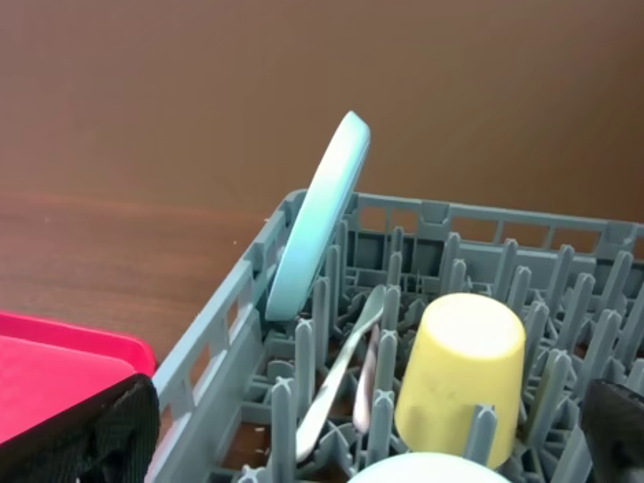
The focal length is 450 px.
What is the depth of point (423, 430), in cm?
25.4
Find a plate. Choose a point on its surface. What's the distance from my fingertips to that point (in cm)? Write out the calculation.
Where the fingertips would meet: pixel (369, 398), depth ≈ 9.5 cm
Plate: pixel (322, 216), depth ≈ 28.5 cm
Forward = object depth - fingertip depth = 28.5 - 9.5 = 19.0 cm
Right of the fingertips ≈ -3.1 cm
Down from the fingertips ≈ -4.7 cm
Straight-line distance = √(forward² + right² + down²) = √(19.0² + (-3.1)² + (-4.7)²) = 19.8 cm
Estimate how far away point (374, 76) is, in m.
0.54
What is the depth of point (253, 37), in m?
0.54
